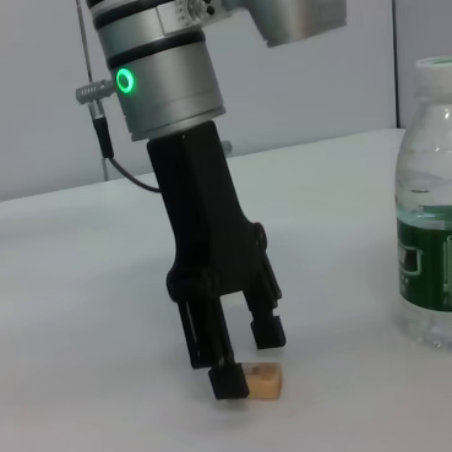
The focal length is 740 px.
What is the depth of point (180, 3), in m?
0.39
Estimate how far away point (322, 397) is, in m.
0.43
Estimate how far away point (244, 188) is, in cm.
83.6
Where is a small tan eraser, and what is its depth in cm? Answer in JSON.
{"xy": [265, 380], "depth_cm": 43.3}
